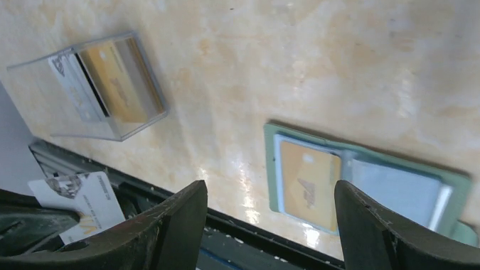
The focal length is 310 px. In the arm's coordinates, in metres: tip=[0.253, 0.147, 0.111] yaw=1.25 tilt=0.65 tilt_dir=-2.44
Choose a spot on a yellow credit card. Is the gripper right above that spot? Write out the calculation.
Yellow credit card: pixel (311, 167)
Spot straight below the gripper: (348, 110)
Gap right in the image: about -0.023 m
Gap up in the image: about -0.055 m
Image right, in the arm's axes = (cos(yaw), sin(yaw)) = (cos(1.25), sin(1.25)) = (0.315, 0.949)
Image up, in the arm's axes = (-sin(yaw), cos(yaw)) = (-0.949, 0.315)
Move = gap right * image right + gap up * image up = -0.023 * (0.315, 0.949) + (-0.055) * (-0.949, 0.315) = (0.045, -0.039) m
Target = tip + move = (0.253, 0.147) + (0.045, -0.039) = (0.298, 0.108) m
Length of the move = sqrt(0.045^2 + (-0.039)^2) = 0.060 m
Lined up (within 0.02 m)? 0.060 >= 0.02, so no
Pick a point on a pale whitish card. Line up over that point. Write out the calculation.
Pale whitish card: pixel (80, 193)
Spot straight below the gripper: (348, 110)
Gap right in the image: about -0.162 m
Gap up in the image: about -0.063 m
Image right, in the arm's axes = (cos(yaw), sin(yaw)) = (cos(1.25), sin(1.25)) = (0.315, 0.949)
Image up, in the arm's axes = (-sin(yaw), cos(yaw)) = (-0.949, 0.315)
Move = gap right * image right + gap up * image up = -0.162 * (0.315, 0.949) + (-0.063) * (-0.949, 0.315) = (0.009, -0.174) m
Target = tip + move = (0.253, 0.147) + (0.009, -0.174) = (0.262, -0.027) m
Length of the move = sqrt(0.009^2 + (-0.174)^2) = 0.174 m
Already lined up (within 0.02 m)? 0.174 >= 0.02, so no
